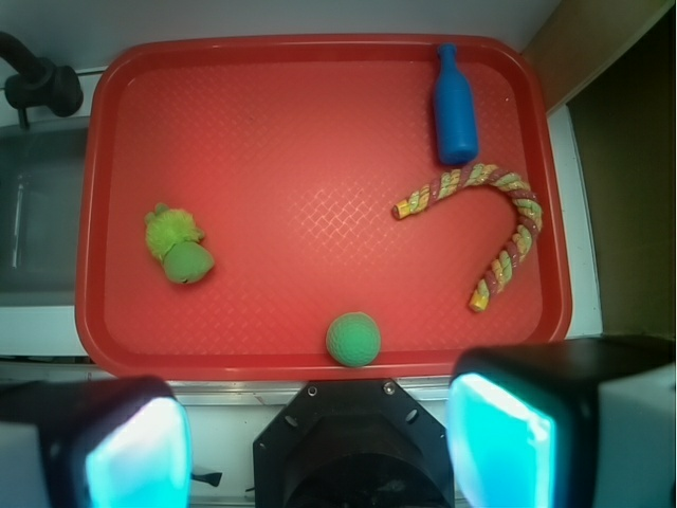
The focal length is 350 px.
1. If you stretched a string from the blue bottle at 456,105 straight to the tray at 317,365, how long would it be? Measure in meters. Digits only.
0.239
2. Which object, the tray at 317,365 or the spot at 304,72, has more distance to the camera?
spot at 304,72
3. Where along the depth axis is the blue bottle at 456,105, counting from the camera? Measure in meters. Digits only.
0.283
